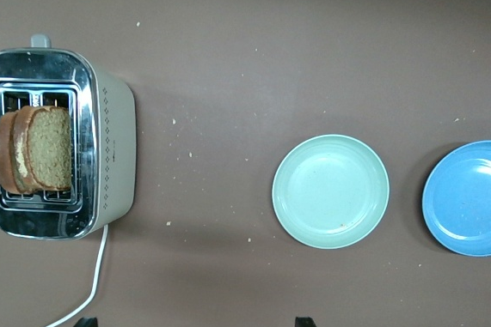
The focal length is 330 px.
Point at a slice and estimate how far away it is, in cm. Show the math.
Pixel: (42, 126)
Opposite edges: (42, 106), (42, 189)
Apparent size = 189 − 106 = 83 px
Real size ≈ 10.2 cm
Distance = focal length × real size ÷ apparent size = 330 × 10.2 ÷ 83 = 40.6 cm
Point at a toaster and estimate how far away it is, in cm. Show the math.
Pixel: (39, 75)
Opposite edges: (58, 49), (58, 239)
Apparent size = 239 − 49 = 190 px
Real size ≈ 24.4 cm
Distance = focal length × real size ÷ apparent size = 330 × 24.4 ÷ 190 = 42.4 cm
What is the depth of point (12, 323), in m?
0.666
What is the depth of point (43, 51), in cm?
41.5
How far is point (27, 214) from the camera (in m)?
0.442
